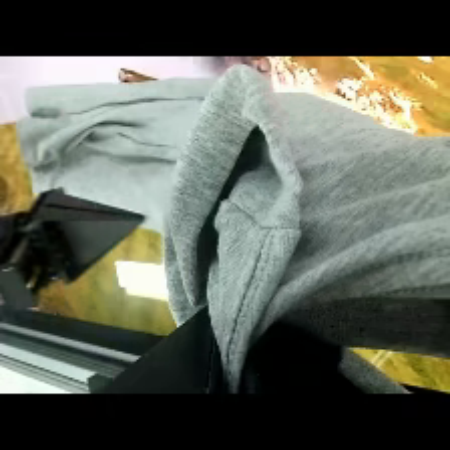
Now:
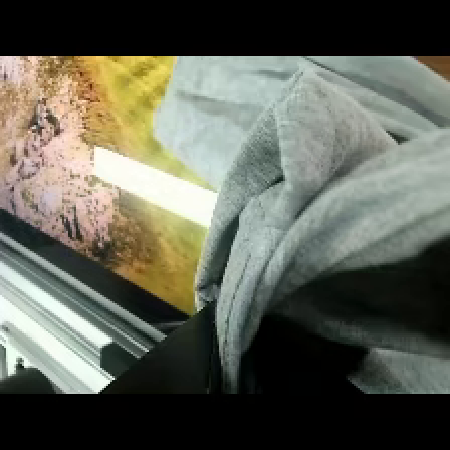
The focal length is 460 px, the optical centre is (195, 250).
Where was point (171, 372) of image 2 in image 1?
on the gripper
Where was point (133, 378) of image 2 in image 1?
on the gripper
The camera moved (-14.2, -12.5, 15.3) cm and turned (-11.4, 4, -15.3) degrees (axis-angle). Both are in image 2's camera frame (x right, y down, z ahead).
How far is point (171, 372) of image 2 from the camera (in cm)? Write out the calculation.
Match in image 1: it moves with the camera, so can't triangulate
Depth ~ 11.2 cm
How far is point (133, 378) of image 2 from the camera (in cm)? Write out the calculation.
Match in image 1: it moves with the camera, so can't triangulate
Depth ~ 10.9 cm
